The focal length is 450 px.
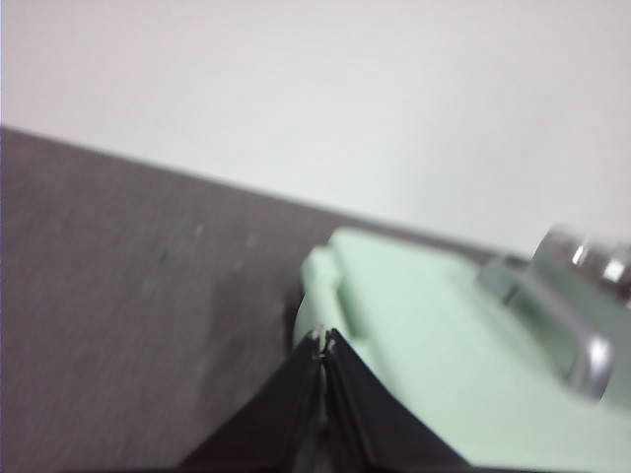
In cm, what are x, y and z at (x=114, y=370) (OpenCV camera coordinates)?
(-14.0, 9.0, 30.3)

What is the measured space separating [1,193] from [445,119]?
61.8cm

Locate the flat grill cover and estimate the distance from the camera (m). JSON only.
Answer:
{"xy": [434, 365], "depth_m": 0.271}

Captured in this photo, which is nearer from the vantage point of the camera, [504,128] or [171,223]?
[171,223]

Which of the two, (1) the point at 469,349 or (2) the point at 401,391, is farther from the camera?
(1) the point at 469,349

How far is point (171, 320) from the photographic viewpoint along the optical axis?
0.369 metres

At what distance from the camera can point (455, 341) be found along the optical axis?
0.997 feet

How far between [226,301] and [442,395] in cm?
23.5

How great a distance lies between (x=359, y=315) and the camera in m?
0.310

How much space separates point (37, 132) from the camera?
0.634 meters

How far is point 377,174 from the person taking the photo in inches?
29.92

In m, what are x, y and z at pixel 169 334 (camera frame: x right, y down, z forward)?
(-0.121, 0.077, 0.353)

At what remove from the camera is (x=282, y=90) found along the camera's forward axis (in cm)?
67.2

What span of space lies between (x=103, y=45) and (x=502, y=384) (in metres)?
0.626

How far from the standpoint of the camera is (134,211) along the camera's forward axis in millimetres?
527

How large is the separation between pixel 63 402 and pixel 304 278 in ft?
0.611

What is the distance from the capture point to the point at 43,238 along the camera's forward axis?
1.365 feet

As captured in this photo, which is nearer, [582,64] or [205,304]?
[205,304]
